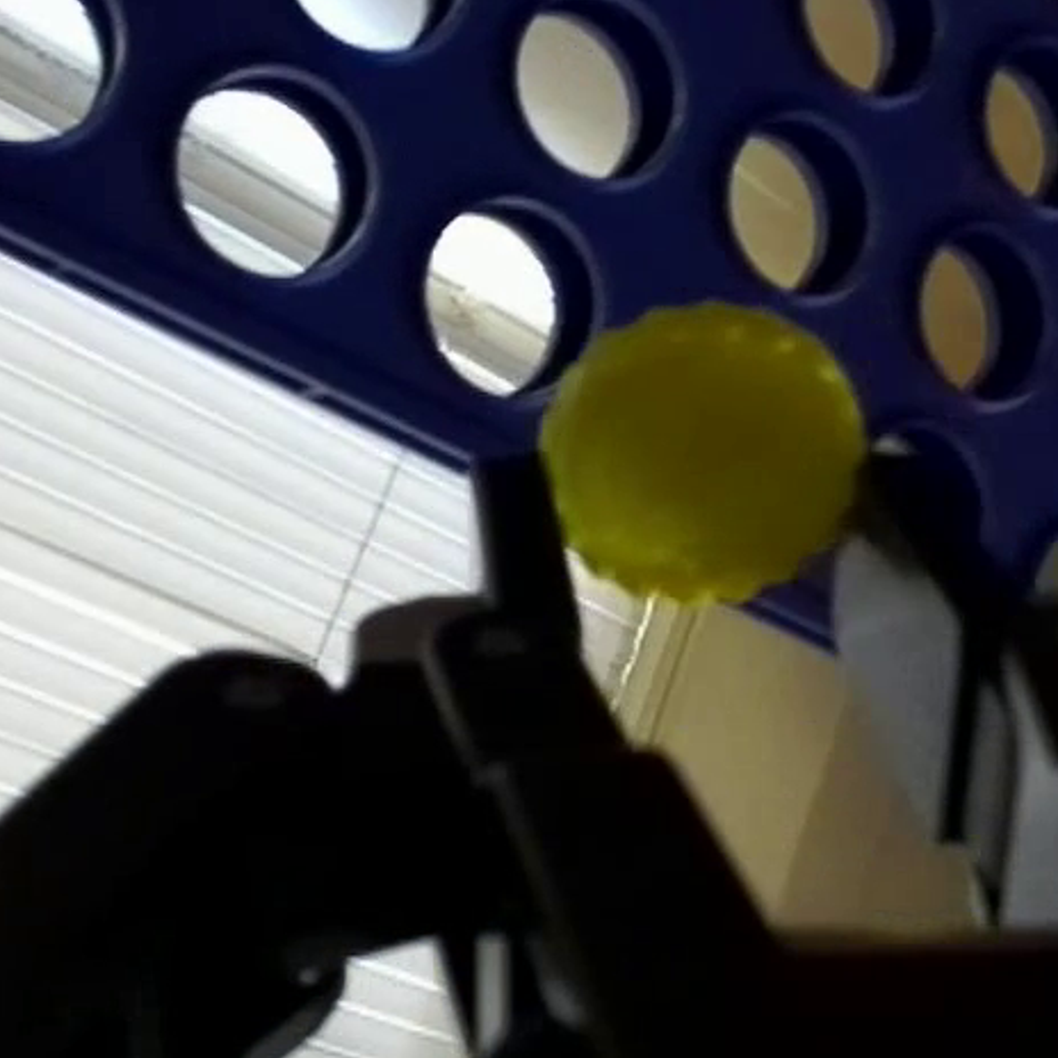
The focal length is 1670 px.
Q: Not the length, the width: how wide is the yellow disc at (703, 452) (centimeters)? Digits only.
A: 3.0
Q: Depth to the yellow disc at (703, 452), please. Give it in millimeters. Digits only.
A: 159
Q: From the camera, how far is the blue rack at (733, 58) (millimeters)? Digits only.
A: 237
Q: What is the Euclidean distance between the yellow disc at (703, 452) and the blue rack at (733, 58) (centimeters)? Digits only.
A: 9.5
